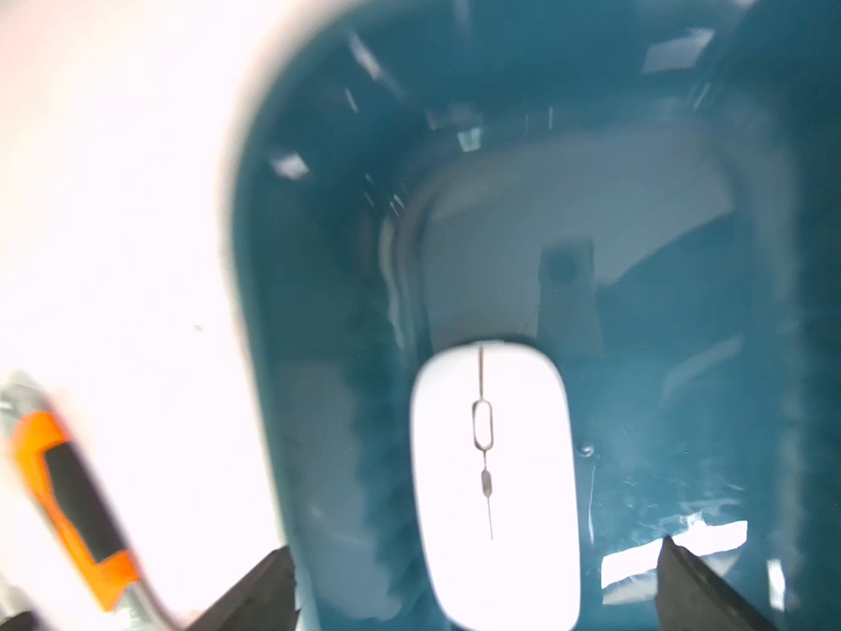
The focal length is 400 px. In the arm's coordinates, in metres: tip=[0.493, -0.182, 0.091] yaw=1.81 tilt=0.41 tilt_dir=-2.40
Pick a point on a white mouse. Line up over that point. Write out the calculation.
White mouse: at (496, 493)
Where the gripper would land: (504, 485)
Offset right in the picture ~ -0.003 m
Offset up in the picture ~ -0.002 m
Picture right, in the arm's axes = (cos(yaw), sin(yaw)) = (cos(1.81), sin(1.81)) = (-0.237, 0.972)
Picture up, in the arm's axes = (-sin(yaw), cos(yaw)) = (-0.972, -0.237)
Move = offset right * picture right + offset up * picture up = -0.003 * (-0.237, 0.972) + (-0.002) * (-0.972, -0.237) = (0.003, -0.002) m
Goal = tip + move = (0.493, -0.182) + (0.003, -0.002) = (0.496, -0.184) m
Distance to move = sqrt(0.003**2 + (-0.002)**2) = 0.004 m
Already lined up (within 0.02 m)? 0.004 < 0.02, so yes
